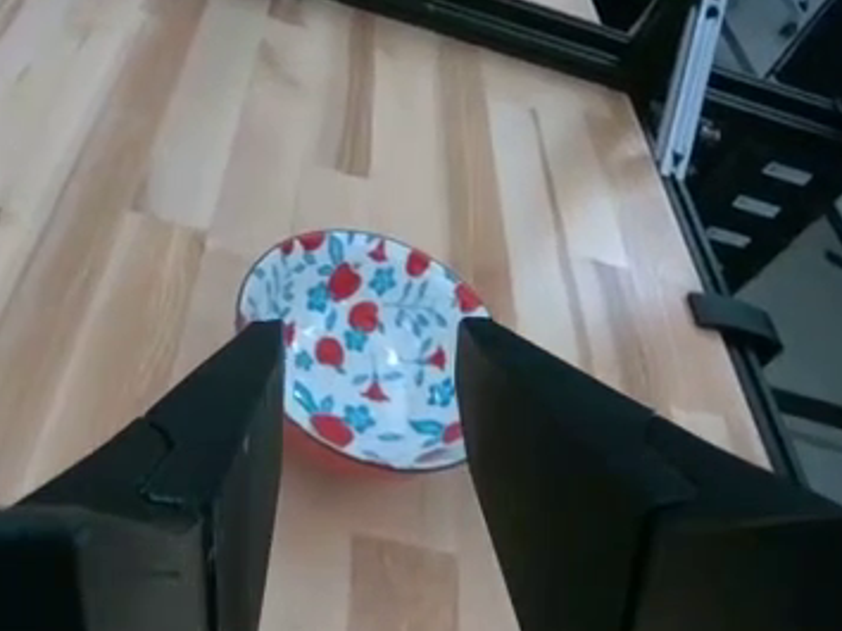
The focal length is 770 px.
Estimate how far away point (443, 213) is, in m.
0.480
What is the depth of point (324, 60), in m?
0.566
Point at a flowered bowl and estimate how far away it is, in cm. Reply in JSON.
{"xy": [367, 301], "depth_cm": 36.9}
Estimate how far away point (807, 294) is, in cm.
207.8
